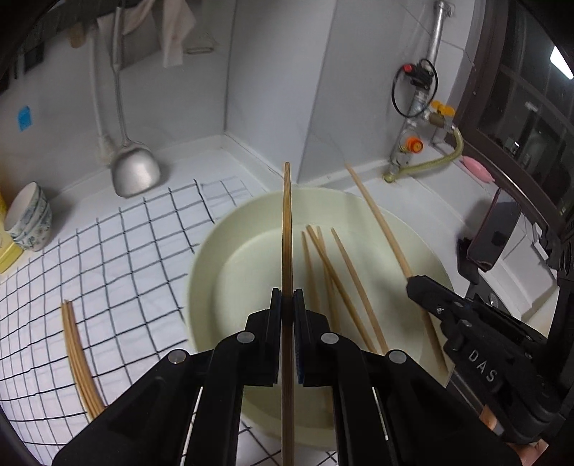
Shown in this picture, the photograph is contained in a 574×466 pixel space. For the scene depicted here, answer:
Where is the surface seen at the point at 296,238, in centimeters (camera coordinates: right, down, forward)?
(1.3, -0.2, 29.1)

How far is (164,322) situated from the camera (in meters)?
0.21

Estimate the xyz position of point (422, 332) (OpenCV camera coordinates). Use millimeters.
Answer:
(170, 117, 222)

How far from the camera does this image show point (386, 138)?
418mm

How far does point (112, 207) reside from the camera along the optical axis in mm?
311

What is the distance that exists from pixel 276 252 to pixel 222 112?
1.208ft

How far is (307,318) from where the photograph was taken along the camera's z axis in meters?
0.09

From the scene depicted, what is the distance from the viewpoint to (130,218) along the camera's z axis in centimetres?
28.4

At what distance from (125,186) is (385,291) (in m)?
0.44

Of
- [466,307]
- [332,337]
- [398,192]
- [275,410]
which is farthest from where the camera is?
[398,192]

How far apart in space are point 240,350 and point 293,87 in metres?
0.32

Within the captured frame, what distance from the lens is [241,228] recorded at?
0.828ft

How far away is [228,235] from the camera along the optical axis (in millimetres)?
236

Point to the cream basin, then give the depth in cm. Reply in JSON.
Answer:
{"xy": [215, 251], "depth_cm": 22.2}

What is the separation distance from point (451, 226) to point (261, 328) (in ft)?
1.71

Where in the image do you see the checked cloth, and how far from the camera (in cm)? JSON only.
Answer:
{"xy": [108, 258], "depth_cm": 24.3}

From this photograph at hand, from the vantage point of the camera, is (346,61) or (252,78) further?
(252,78)

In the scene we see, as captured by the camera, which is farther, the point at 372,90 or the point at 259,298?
the point at 372,90

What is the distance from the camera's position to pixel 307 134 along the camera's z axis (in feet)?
0.94
